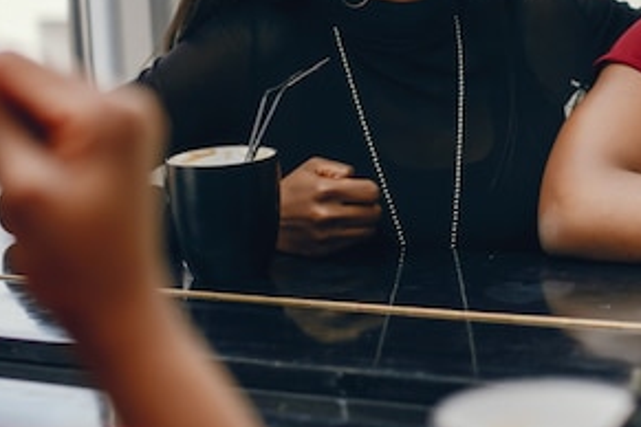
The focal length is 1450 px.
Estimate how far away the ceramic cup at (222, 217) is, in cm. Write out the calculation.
Opposite edges: (222, 145), (222, 290)
True size ≈ 14.0 cm
Size in the image = 290 - 145 = 145 px
Distance = focal length · true size / size in the image = 1450 · 14.0 / 145 = 140.0 cm
